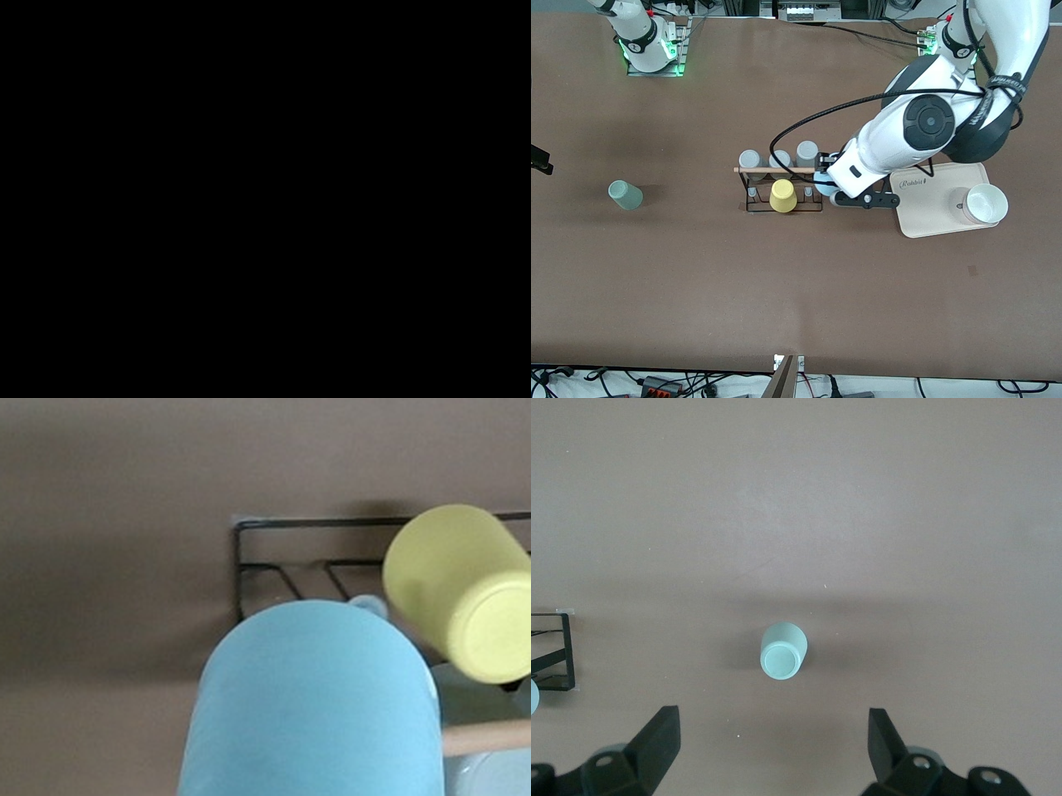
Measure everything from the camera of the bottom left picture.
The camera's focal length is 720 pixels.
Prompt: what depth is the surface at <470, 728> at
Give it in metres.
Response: From the lens, the surface at <470, 728> is about 0.319 metres away.

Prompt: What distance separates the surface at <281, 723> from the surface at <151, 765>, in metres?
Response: The straight-line distance between the surface at <281, 723> and the surface at <151, 765> is 0.366 metres.

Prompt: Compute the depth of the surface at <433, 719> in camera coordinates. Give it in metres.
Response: The surface at <433, 719> appears at a camera distance of 0.174 metres.

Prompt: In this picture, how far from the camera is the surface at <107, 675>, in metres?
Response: The camera is separated from the surface at <107, 675> by 0.473 metres.

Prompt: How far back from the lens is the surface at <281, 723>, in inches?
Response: The z-distance from the camera to the surface at <281, 723> is 6.0 inches.

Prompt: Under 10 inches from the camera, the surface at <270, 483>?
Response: no

